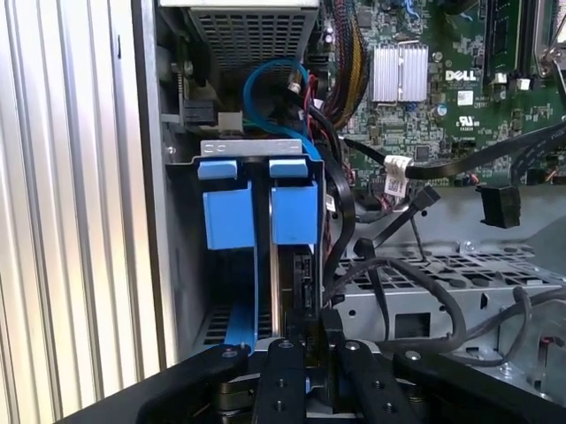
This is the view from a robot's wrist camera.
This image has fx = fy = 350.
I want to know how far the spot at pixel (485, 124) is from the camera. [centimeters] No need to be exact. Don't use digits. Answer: Twenty-nine centimetres
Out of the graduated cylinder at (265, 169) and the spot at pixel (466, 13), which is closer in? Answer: No graduated cylinder in this image
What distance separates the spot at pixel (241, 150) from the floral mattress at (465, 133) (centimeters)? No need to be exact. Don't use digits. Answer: Can't see any floral mattress
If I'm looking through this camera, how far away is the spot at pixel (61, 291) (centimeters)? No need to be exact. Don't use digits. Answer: Thirty-one centimetres
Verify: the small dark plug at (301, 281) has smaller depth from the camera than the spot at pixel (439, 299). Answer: Yes
